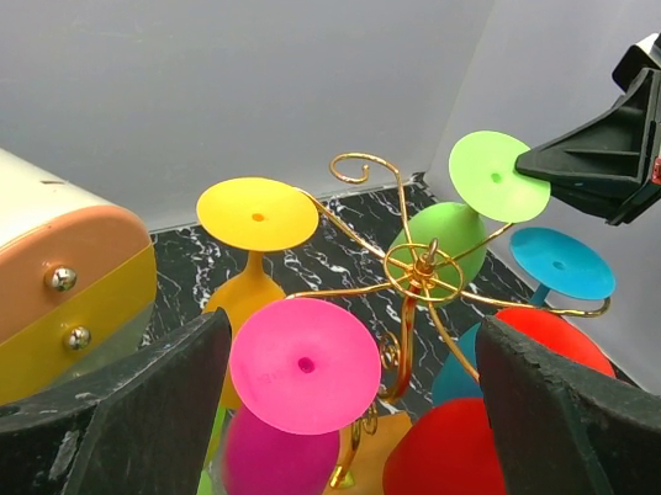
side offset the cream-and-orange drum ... 9.5 inches to the left
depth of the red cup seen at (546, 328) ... 10.9 inches
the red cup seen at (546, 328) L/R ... right
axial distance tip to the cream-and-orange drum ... 6.8 inches
